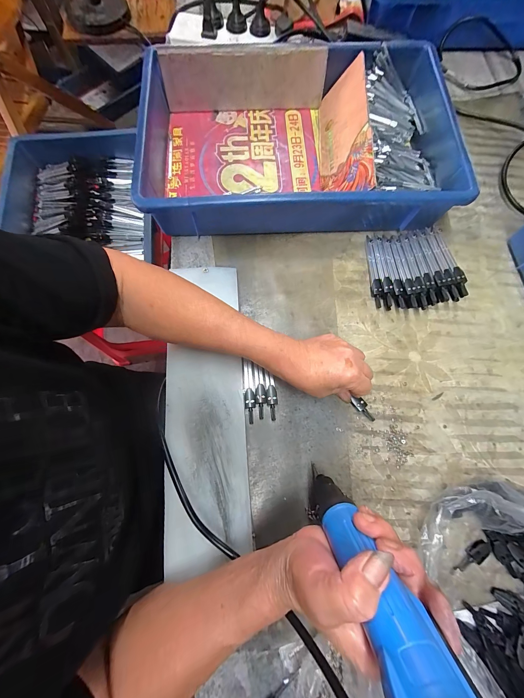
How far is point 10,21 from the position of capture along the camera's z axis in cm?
72.1

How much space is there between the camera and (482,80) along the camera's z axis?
0.445 meters

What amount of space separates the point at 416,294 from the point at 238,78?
42.6 centimetres

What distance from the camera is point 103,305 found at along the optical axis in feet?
0.784

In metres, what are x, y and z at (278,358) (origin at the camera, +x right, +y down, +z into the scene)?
(0.017, 0.010, 0.269)

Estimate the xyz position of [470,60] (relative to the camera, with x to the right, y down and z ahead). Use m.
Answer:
(0.371, -0.514, 0.455)

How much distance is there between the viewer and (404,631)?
0.440ft

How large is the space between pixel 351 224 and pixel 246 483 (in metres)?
0.371

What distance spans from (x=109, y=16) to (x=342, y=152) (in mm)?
735

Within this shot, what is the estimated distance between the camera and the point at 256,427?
1.017 feet

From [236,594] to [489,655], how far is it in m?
0.261

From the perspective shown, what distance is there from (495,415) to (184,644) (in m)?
0.399

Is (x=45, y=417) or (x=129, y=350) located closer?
(x=45, y=417)

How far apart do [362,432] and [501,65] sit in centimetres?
68.7

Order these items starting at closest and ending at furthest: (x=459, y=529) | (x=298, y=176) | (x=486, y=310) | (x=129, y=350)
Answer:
(x=459, y=529), (x=486, y=310), (x=298, y=176), (x=129, y=350)

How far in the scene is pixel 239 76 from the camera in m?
0.393

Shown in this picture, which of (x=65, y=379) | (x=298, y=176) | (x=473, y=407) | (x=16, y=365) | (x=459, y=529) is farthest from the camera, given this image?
(x=298, y=176)

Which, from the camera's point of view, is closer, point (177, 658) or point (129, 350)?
point (177, 658)

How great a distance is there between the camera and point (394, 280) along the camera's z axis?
347mm

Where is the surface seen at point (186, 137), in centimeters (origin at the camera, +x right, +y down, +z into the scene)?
(-12.4, -34.6, 41.7)

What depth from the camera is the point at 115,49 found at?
3.732 feet

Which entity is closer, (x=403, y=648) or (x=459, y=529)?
(x=403, y=648)

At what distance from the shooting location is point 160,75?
388 millimetres
